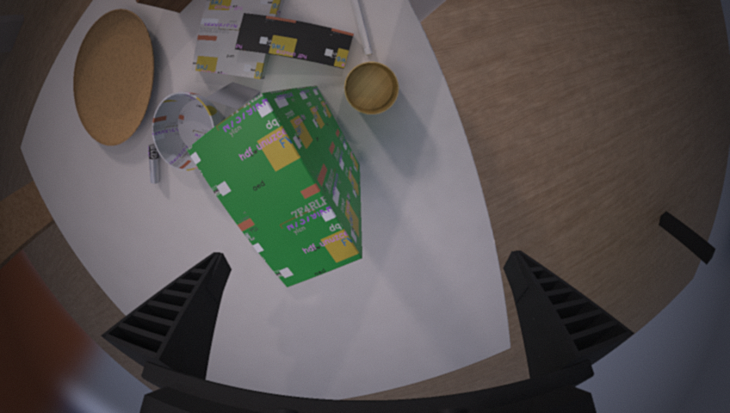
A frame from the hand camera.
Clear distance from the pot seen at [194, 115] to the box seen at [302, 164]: 2.8 inches
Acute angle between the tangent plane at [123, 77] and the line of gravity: 90°
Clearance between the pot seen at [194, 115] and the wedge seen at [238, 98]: 0.6 inches
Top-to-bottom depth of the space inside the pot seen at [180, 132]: 1.8 inches
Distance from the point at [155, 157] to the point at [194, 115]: 4.1 inches
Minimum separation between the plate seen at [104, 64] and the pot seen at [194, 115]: 1.7 inches
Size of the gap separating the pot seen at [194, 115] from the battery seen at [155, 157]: 1.6 inches
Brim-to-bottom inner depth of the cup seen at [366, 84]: 1.8 inches
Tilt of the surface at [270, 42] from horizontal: 10°
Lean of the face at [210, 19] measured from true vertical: 90°
